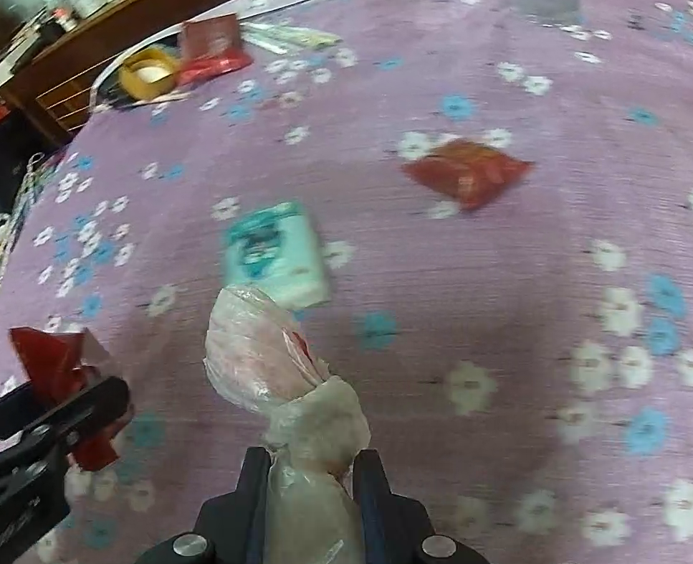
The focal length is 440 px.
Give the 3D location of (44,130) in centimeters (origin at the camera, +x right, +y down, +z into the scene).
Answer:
(-93.1, -52.4, 109.8)

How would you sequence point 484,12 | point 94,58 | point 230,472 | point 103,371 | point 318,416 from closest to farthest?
point 318,416
point 103,371
point 230,472
point 484,12
point 94,58

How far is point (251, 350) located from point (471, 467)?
120 mm

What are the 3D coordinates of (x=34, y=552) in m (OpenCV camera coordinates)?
(-0.219, 0.184, 0.207)

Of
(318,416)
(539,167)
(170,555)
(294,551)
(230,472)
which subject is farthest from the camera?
(539,167)

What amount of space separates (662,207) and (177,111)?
1.532ft

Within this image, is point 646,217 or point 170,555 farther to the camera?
point 646,217

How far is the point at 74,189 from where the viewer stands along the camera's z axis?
435 mm

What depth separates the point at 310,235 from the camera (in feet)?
0.847

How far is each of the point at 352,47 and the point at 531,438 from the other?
397 mm

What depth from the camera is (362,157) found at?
311 mm

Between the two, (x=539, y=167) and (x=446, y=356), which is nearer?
(x=446, y=356)

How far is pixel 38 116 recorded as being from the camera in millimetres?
1042

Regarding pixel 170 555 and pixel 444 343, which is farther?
pixel 444 343

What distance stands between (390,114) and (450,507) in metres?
0.281

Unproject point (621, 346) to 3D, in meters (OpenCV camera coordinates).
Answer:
(0.139, 0.027, 0.188)

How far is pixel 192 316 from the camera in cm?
27.5

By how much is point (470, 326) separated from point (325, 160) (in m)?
0.170

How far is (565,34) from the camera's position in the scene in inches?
13.67

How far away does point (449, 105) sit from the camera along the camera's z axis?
0.321 meters

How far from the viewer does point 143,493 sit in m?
0.215

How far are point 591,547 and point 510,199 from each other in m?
0.196

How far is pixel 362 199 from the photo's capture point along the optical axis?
28.8cm
